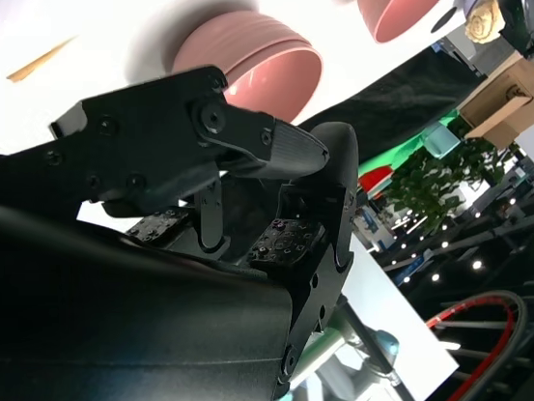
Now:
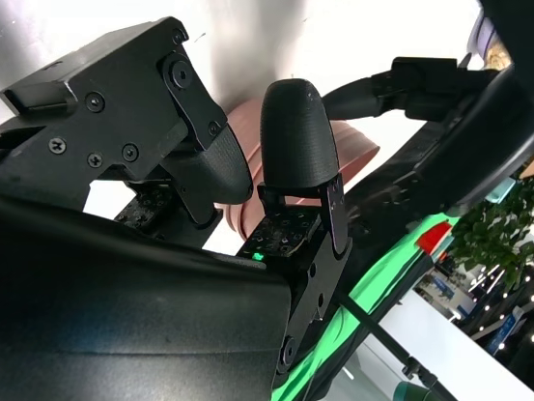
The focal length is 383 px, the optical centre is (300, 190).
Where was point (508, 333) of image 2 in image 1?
[415, 270]
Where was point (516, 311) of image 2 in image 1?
[426, 253]
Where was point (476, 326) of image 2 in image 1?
[390, 259]
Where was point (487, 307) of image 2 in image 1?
[403, 246]
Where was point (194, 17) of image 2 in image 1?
out of view
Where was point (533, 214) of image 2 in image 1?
[466, 172]
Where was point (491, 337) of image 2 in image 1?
[400, 271]
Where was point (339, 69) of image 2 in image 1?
out of view
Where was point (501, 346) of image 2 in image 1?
[406, 279]
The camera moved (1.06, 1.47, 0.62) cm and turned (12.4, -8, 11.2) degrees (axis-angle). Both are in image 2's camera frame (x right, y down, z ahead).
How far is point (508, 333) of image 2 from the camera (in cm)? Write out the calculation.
In image 1: (415, 270)
Lens distortion: small
With the camera's turn undone = (415, 270) rotated by (-12.4, 8, -11.2) degrees = (511, 336)
Disparity in x = 511 − 508 = 3 px, too small to triangulate
Depth by eye ≈ 454.3 cm
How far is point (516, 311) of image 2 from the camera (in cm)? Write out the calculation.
In image 1: (426, 253)
Lens distortion: small
With the camera's turn undone = (426, 253) rotated by (-12.4, 8, -11.2) degrees = (518, 314)
Disparity in y = 314 − 311 = 3 px, too small to triangulate
Depth by eye ≈ 449.9 cm
